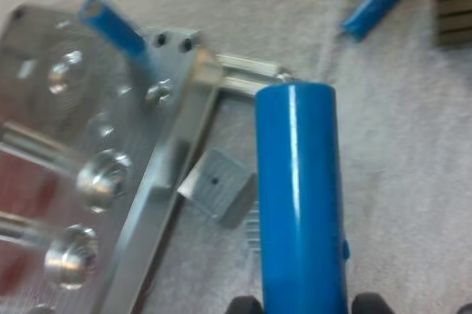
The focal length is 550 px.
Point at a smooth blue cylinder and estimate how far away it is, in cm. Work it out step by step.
Location: (303, 248)
Edge pixels: (261, 231), (342, 228)
Size in the image = √((342 − 261)² + (231 − 228)²) = 81 px
True size ≈ 1.5 cm
Depth = focal length × true size / size in the image = 550 × 1.5 / 81 = 10.2 cm
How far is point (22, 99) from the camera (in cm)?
40.9
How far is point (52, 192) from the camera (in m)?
0.376
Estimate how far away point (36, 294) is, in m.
0.357
